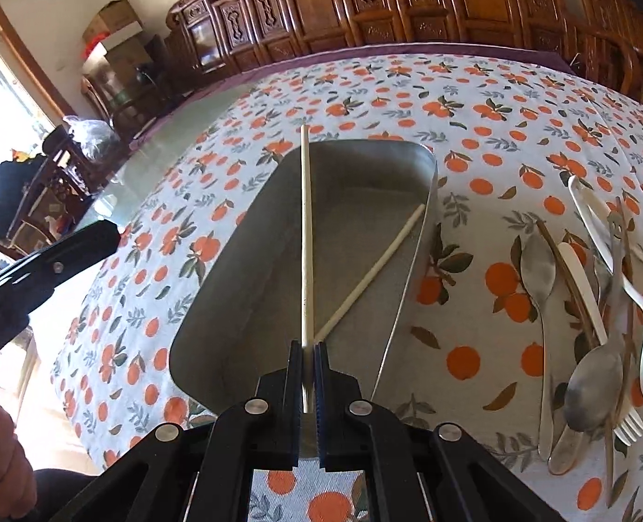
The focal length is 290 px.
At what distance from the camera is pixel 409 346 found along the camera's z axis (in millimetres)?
165

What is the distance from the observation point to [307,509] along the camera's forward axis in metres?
0.121

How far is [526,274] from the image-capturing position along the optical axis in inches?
6.36

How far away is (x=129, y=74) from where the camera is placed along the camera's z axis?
1.195 m

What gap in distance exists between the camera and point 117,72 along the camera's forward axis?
1.136 metres

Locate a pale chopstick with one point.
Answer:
[306,227]

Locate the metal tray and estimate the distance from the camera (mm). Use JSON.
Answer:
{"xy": [235, 265], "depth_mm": 193}

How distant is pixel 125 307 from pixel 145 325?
59mm

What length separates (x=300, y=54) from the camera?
1101mm

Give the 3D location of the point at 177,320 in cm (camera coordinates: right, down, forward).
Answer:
(-13.2, 5.3, 23.6)

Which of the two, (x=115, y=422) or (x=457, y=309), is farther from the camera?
(x=115, y=422)

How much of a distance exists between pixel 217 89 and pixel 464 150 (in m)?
1.374

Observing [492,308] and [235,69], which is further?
[235,69]

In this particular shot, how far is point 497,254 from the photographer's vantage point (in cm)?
17.8

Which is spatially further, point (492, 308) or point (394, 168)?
point (394, 168)

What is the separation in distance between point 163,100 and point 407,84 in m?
1.646

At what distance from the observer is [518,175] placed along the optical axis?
21.0 cm

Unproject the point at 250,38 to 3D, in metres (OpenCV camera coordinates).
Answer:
(-0.343, -1.155, 1.113)

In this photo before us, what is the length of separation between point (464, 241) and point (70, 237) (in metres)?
0.242
